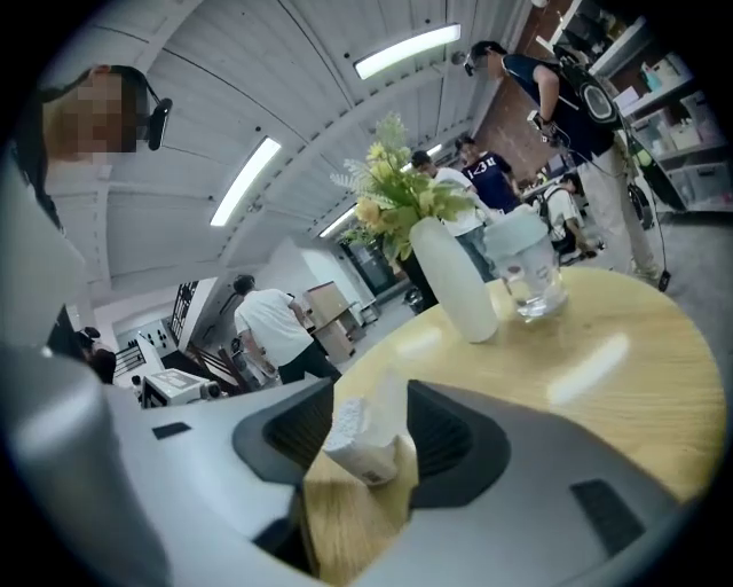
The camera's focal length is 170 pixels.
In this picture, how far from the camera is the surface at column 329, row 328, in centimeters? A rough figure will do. 284 centimeters
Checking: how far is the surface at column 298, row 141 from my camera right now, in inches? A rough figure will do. 69 inches
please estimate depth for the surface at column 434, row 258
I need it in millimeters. 225 millimeters
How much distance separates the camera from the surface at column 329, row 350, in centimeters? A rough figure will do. 297 centimeters
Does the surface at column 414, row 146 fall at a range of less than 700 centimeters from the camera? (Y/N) Y
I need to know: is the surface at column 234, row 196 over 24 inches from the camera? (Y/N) Y
